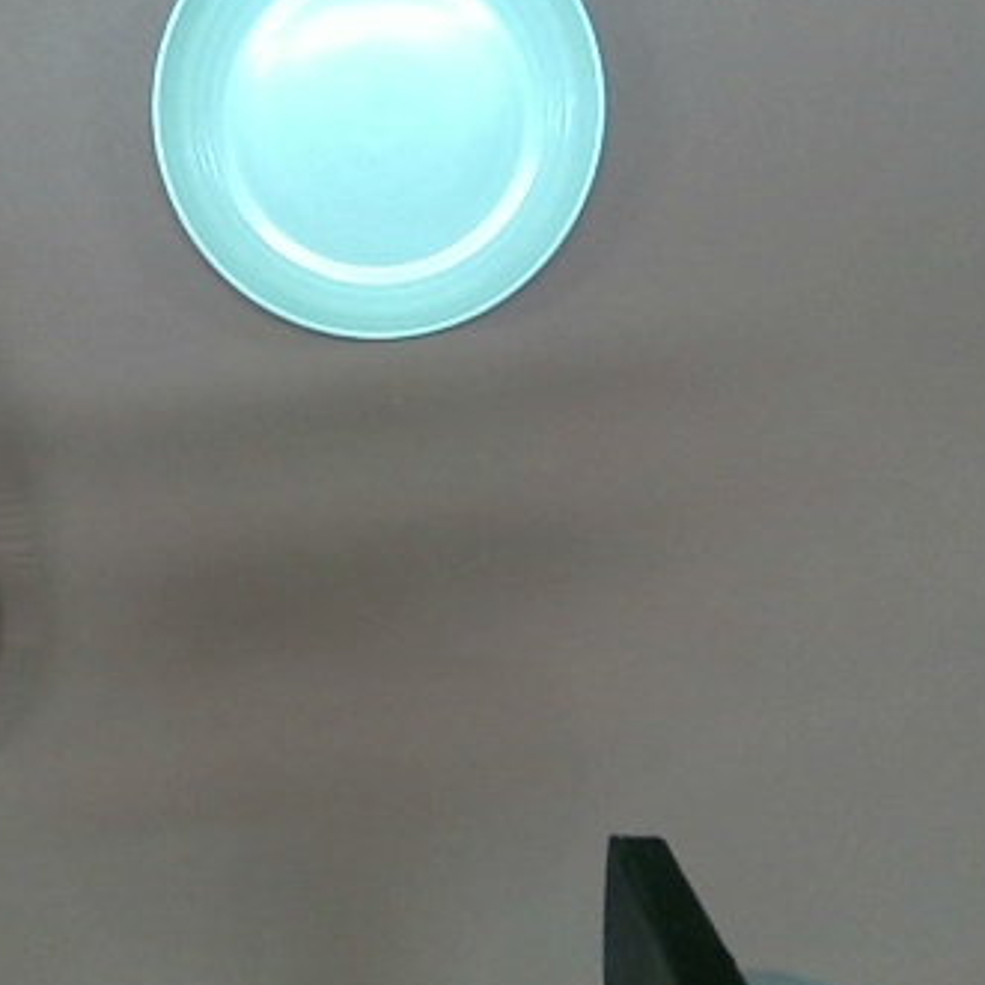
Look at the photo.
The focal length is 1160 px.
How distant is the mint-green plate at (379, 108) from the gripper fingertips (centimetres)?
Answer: 41.3
